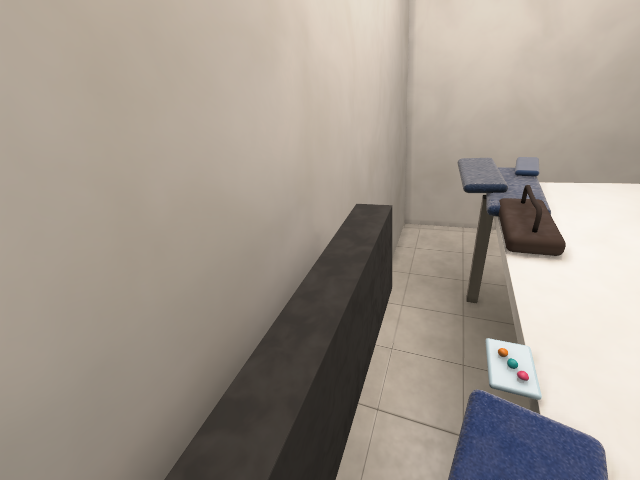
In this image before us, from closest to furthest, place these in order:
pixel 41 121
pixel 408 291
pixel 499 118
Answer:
pixel 41 121, pixel 408 291, pixel 499 118

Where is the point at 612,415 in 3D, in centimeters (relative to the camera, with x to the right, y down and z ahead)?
(53.6, 32.2, 53.8)

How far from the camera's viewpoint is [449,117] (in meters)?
2.23

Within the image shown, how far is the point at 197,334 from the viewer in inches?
19.01

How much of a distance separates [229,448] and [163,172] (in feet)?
1.13

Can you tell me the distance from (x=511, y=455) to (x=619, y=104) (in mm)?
2411

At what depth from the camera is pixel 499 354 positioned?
644 millimetres

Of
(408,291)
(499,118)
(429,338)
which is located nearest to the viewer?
(429,338)

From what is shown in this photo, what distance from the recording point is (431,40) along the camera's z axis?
204.2cm

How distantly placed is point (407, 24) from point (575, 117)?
1285mm

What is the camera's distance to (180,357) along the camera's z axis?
45.5 centimetres

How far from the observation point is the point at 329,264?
576 mm

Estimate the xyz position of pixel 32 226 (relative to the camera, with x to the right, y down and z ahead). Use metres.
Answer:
(-0.271, -0.013, 0.277)

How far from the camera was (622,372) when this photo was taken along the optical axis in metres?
0.60

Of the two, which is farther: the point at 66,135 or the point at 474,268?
the point at 474,268

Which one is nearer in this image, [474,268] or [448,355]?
[448,355]

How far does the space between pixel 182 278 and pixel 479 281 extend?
1733mm

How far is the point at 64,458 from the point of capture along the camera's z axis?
32.0 centimetres

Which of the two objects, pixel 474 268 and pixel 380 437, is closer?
pixel 380 437

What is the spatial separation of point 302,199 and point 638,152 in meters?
2.46

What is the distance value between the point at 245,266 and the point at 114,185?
285mm

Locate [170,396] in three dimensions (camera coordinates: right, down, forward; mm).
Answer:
(-226, 236, 444)

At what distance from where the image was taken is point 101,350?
345 millimetres
